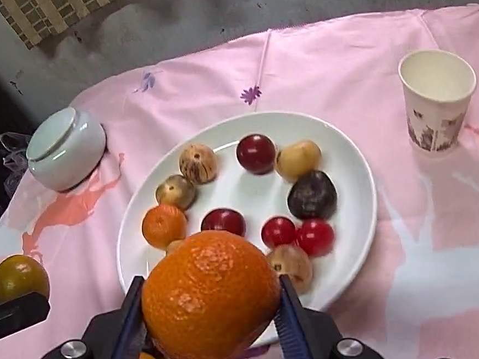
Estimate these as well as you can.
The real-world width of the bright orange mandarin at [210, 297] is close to 4.6 cm.
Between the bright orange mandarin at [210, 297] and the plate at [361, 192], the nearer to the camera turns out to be the bright orange mandarin.
